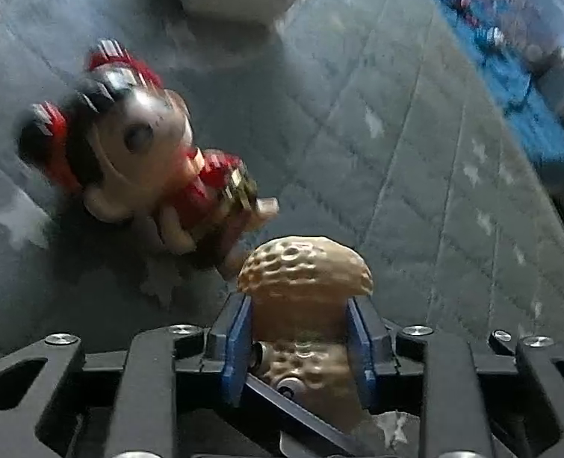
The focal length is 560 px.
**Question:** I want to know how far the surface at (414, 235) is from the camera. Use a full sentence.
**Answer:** The distance from the camera to the surface at (414, 235) is 33 cm.

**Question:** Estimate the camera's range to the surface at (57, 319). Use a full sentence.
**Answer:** Looking through the camera, the surface at (57, 319) is about 19 cm away.

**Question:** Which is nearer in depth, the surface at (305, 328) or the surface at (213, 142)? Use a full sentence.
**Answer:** The nearer to the camera, of the surface at (305, 328) and the surface at (213, 142), is the surface at (305, 328).

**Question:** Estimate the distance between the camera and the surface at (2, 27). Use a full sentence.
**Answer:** The distance from the camera to the surface at (2, 27) is 23 cm.

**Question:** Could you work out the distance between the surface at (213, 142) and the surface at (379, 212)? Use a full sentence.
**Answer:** The actual distance between the surface at (213, 142) and the surface at (379, 212) is close to 11 cm.

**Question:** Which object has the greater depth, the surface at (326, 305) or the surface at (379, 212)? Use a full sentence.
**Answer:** When the surface at (326, 305) and the surface at (379, 212) are compared by camera distance, the farther is the surface at (379, 212).

